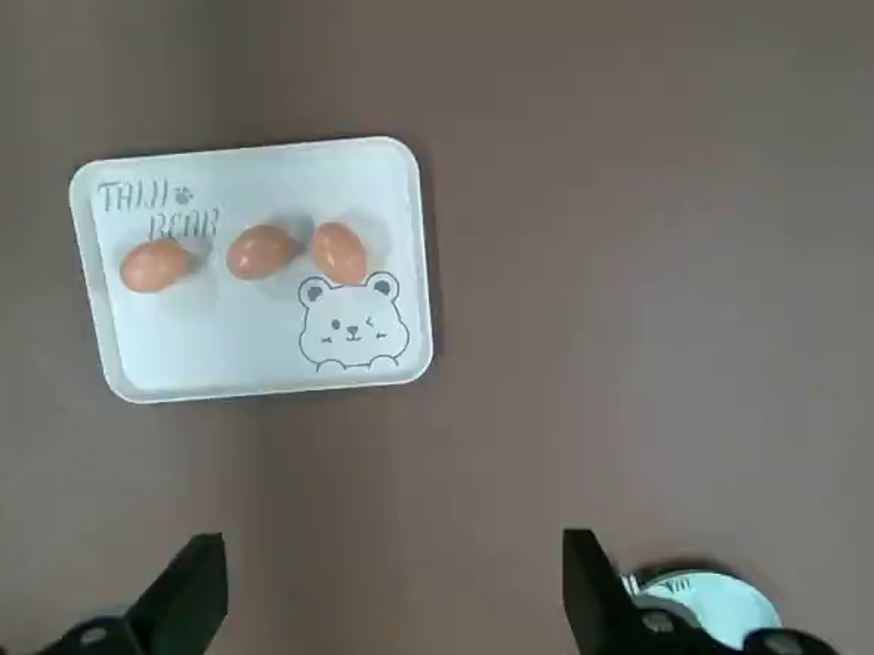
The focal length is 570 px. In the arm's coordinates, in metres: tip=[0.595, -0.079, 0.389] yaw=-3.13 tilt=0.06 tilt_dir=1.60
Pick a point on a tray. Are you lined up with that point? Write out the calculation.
Tray: pixel (252, 354)
Going straight down, the gripper lands at: (422, 319)
Error right in the image ≈ -0.159 m
Error up in the image ≈ -0.030 m
Image right, in the arm's axes = (cos(yaw), sin(yaw)) = (cos(-3.13), sin(-3.13)) = (-1.000, -0.012)
Image up, in the arm's axes = (-sin(yaw), cos(yaw)) = (0.012, -1.000)
Move = error right · image right + error up · image up = -0.159 · (-1.000, -0.012) + (-0.030) · (0.012, -1.000) = (0.159, 0.032) m
Goal = tip + move = (0.595, -0.079) + (0.159, 0.032) = (0.754, -0.047) m
Length of the move = √(0.159² + 0.032²) = 0.162 m
Lined up (within 0.02 m)? 0.162 ≥ 0.02, so no
